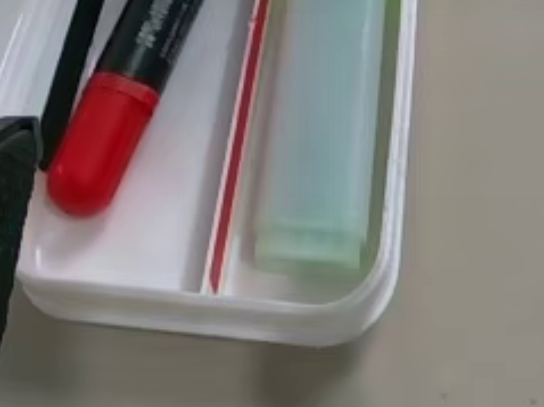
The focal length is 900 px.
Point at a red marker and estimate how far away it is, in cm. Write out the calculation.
Location: (155, 17)
Edge pixels: (125, 6), (187, 35)
Apparent size = √((187 - 125)² + (35 - 6)²) = 68 px
Actual size ≈ 1.7 cm
Distance from the camera = focal length × actual size / apparent size = 900 × 1.7 / 68 = 22.5 cm
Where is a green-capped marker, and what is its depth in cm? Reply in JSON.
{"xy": [322, 67], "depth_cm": 21.9}
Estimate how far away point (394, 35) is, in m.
0.228
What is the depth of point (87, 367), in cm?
19.5
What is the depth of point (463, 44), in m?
0.231
